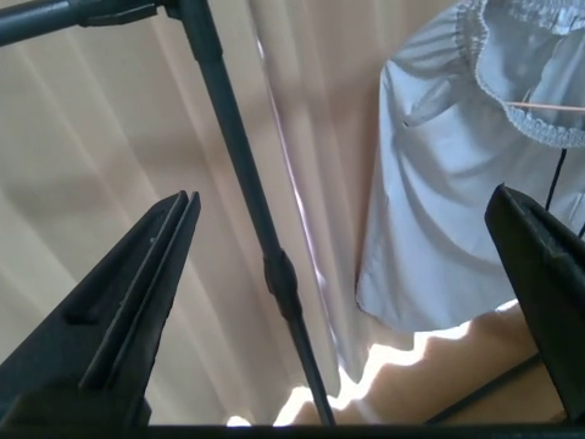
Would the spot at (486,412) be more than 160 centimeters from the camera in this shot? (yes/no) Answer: No.
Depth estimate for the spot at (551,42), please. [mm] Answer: 341 millimeters.
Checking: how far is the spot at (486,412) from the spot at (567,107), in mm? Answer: 914 millimeters.
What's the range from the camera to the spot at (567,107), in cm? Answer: 35.5 centimeters.
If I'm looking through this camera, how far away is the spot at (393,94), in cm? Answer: 41.4 centimeters.
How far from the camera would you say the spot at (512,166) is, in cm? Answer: 40.5 centimeters.
